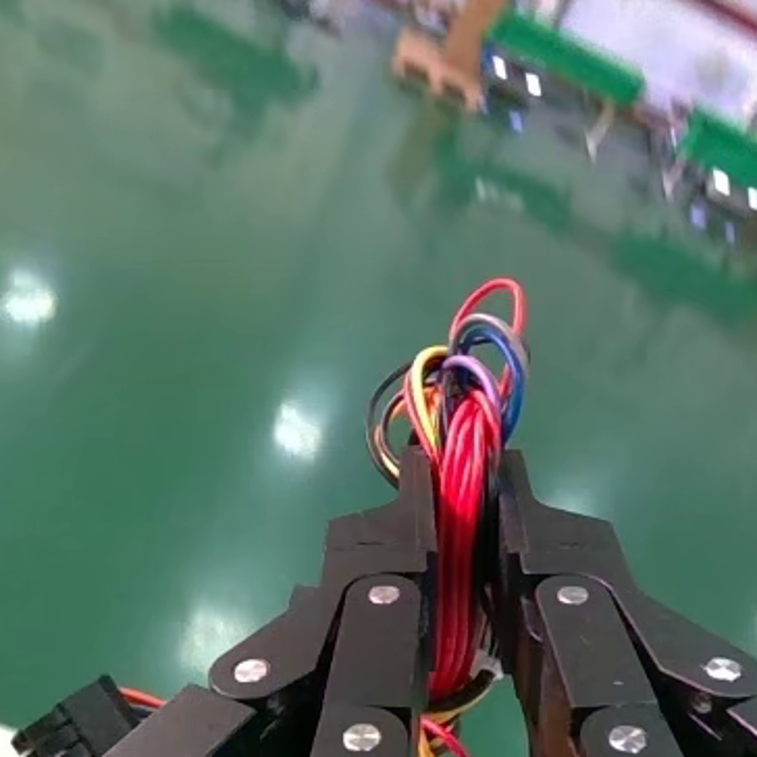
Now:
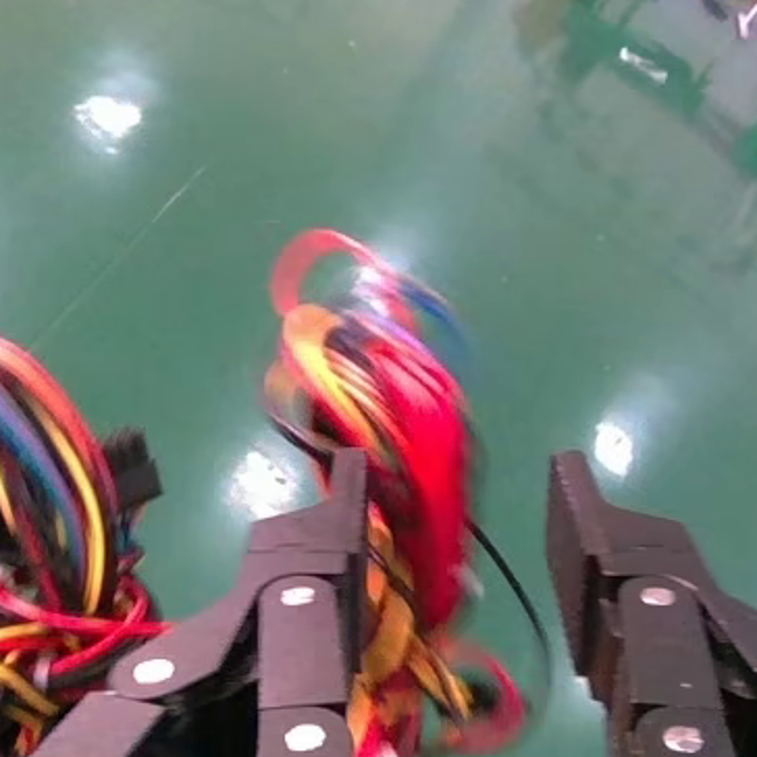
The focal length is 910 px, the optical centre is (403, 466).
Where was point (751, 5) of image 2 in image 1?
[597, 129]
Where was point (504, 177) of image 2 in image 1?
[385, 314]
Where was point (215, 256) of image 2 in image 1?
[117, 425]
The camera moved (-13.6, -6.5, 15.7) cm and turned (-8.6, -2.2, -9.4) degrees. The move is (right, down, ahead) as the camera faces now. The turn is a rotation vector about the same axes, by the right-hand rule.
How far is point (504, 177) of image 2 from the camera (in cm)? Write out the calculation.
In image 1: (385, 314)
Lens distortion: small
Corrected for the turn = (385, 314) rotated by (8.6, 2.2, 9.4) degrees = (457, 171)
Shift in x = 457 − 504 = -47 px
Pixels from centre = 457 − 403 = 54 px
Depth = (focal length × move right − pixels from centre × move ahead) / shift = (910 × (-13.6) − 54 × 15.7) / (-47) = (-12376 − 847.8) / (-47) = -13223.8 / (-47) = 281.4 cm
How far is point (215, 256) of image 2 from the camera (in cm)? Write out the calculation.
In image 1: (117, 425)
Lens distortion: small
Corrected for the turn = (117, 425) rotated by (8.6, 2.2, 9.4) degrees = (171, 244)
Shift in x = 171 − 215 = -44 px
Pixels from centre = 171 − 403 = -232 px
Depth = (focal length × move right − pixels from centre × move ahead) / shift = (910 × (-13.6) − (-232) × 15.7) / (-44) = (-12376 − (-3642.4)) / (-44) = -8733.6 / (-44) = 198.5 cm
